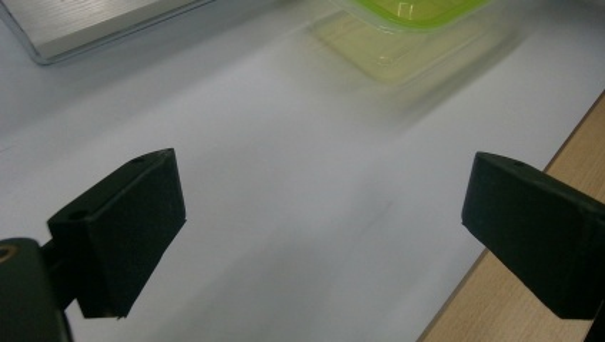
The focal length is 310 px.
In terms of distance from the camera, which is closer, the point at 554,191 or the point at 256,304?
the point at 554,191

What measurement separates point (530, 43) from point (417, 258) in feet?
0.69

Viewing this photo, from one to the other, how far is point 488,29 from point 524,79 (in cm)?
5.8

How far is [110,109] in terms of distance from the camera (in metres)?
0.18

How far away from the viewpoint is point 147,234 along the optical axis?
0.257 feet

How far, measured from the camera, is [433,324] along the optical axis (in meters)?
0.13

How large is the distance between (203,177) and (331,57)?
0.401ft

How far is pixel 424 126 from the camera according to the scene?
0.18 meters

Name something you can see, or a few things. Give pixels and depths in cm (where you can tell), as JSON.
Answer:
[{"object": "container", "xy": [405, 16]}, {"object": "wooden strip", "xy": [515, 315], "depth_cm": 12.9}]

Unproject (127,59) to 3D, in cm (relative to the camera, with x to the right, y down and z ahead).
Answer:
(-11.6, -7.5, 20.4)

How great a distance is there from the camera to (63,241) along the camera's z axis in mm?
61

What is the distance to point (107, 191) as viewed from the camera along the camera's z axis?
7.1 cm

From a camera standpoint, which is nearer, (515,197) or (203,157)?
(515,197)

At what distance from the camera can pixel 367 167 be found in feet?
0.55

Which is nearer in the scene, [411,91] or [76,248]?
[76,248]

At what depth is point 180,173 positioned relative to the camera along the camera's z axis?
15.9 cm

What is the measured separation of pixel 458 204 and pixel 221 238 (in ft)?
0.39

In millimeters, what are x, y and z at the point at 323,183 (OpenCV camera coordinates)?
(11, 6, 160)
